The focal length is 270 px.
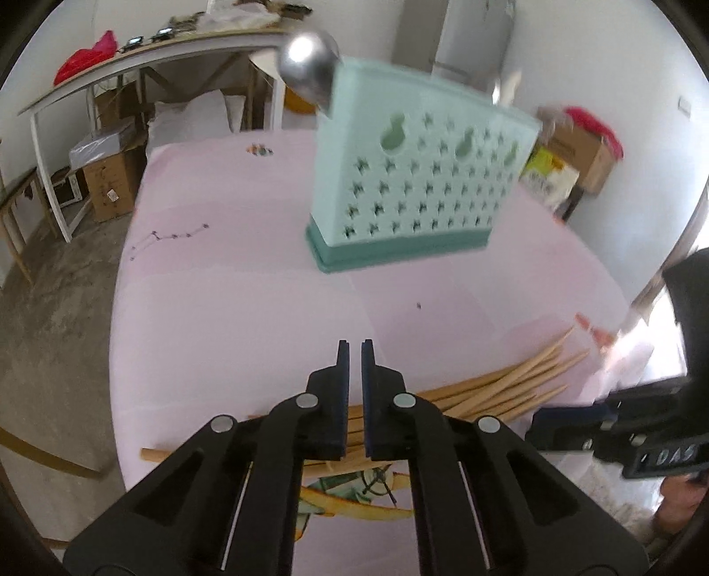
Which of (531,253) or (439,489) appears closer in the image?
(439,489)

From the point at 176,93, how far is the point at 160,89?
0.465ft

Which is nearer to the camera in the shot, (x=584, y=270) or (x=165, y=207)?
(x=165, y=207)

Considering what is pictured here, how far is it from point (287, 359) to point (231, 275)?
0.08m

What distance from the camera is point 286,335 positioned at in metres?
0.15

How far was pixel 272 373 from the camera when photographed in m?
0.14

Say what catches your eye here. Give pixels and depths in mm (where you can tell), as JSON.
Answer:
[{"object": "mint-green utensil holder", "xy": [412, 186], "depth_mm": 172}, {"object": "white shelf table", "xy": [133, 58]}, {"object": "round table", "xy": [222, 275], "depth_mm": 176}, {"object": "metal ladle", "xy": [310, 67], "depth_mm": 108}]

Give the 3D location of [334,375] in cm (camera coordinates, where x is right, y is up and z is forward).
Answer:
(-0.8, -3.3, 9.3)

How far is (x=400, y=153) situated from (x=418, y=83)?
0.04m

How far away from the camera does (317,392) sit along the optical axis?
8.5cm

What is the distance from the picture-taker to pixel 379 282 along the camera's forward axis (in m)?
0.20

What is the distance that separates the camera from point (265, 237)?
21.2 cm

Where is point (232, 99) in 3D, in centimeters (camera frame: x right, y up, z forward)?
(-63.6, 93.5, 106.4)

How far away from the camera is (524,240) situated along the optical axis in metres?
0.30

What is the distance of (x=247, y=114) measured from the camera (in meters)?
1.21

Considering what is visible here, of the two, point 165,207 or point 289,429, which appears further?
point 165,207

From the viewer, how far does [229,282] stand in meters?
0.17

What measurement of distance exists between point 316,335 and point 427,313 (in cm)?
7.9
